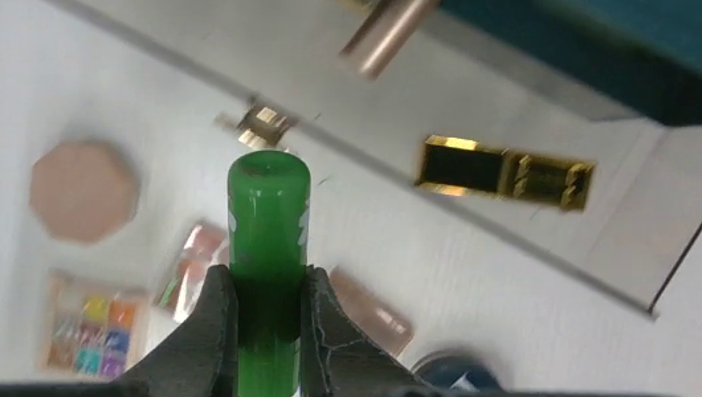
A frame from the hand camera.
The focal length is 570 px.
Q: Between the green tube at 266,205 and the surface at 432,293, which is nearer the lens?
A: the green tube at 266,205
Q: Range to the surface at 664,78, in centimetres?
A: about 27.9 cm
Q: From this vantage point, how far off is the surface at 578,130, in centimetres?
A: about 37.6 cm
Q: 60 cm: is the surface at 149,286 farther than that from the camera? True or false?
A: false
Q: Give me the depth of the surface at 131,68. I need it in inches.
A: about 14.4 in
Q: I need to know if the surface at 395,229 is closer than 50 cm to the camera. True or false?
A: true
